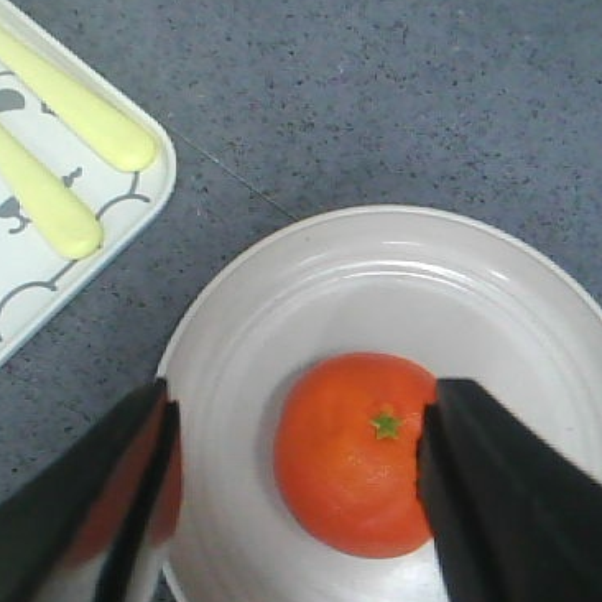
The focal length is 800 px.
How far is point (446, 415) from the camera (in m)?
0.111
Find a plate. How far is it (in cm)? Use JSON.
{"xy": [435, 288], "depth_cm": 35.0}
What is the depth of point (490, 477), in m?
0.093
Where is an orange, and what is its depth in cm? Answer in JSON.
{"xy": [351, 425], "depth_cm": 27.3}
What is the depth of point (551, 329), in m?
0.341
